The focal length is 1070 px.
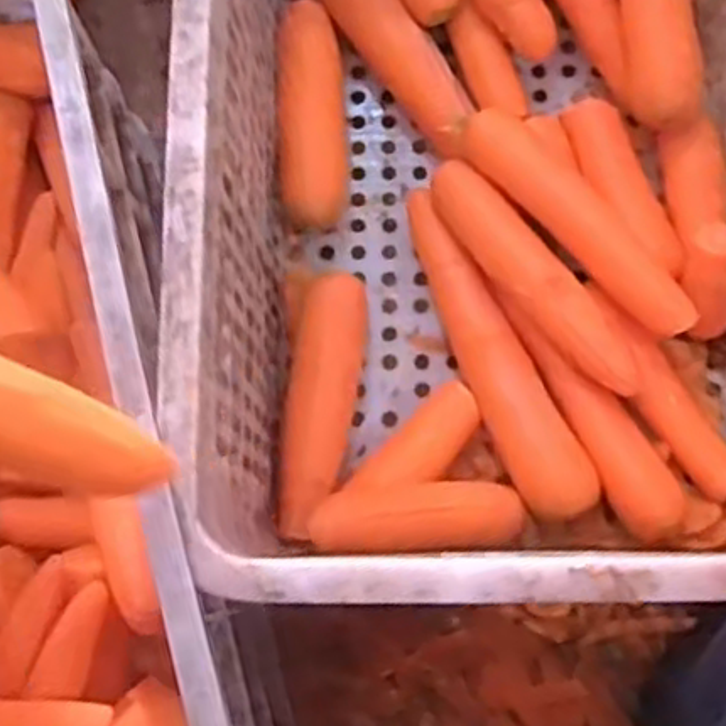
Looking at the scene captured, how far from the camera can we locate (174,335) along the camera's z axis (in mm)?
490

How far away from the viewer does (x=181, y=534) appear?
0.474m

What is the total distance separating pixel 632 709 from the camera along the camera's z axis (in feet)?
2.342

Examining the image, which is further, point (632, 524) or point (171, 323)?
point (632, 524)

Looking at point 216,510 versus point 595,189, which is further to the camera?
point 595,189

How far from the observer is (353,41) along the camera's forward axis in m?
0.764

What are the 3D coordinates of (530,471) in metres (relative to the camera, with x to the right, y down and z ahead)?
(0.109, 0.071, 0.697)

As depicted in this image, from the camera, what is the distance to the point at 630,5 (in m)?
0.726

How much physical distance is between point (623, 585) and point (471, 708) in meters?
0.282

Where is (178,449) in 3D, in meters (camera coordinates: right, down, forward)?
(-0.082, 0.039, 0.481)

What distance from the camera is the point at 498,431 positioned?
2.313 feet

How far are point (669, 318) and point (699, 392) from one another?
7.0 centimetres

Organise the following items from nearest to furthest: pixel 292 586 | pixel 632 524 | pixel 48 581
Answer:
pixel 292 586 < pixel 48 581 < pixel 632 524

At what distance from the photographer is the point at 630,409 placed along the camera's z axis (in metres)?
0.703

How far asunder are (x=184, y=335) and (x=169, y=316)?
12mm

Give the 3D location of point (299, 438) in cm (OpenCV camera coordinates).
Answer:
(-4.1, 4.9, 70.2)

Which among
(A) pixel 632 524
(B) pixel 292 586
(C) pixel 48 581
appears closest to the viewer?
(B) pixel 292 586

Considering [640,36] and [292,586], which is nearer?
[292,586]

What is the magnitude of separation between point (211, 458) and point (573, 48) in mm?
452

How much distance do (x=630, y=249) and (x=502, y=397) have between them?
0.416 ft

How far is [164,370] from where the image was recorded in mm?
490

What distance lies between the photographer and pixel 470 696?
28.08 inches

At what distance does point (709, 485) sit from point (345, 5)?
0.416 metres
